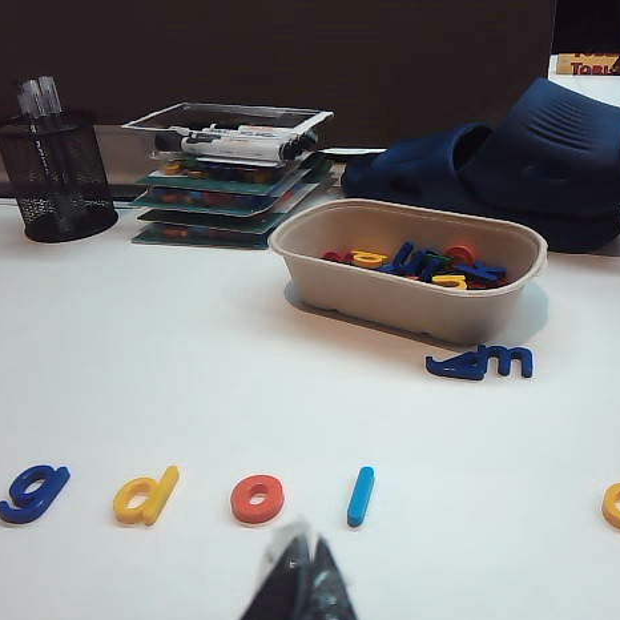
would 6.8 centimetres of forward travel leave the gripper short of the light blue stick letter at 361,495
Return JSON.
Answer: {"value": true}
